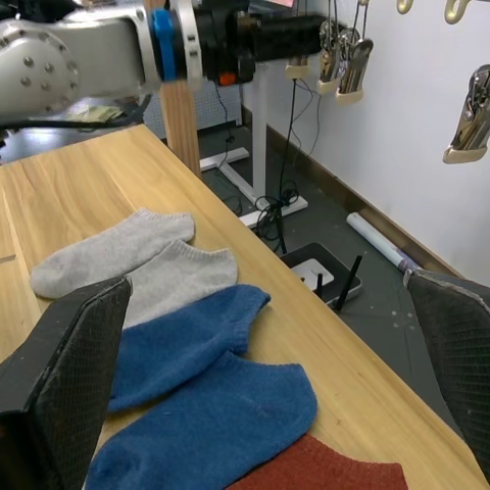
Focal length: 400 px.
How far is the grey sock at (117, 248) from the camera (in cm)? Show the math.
Physical size ≈ 19.4 cm
Endpoints: (35, 291), (188, 213)
Apparent size = √((188 - 35)² + (291 - 213)²) = 172 px
Distance from the camera = focal length × physical size / apparent size = 400 × 19.4 / 172 = 45.1 cm
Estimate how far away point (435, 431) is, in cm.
29.2
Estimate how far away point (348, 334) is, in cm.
36.3
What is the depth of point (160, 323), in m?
0.364
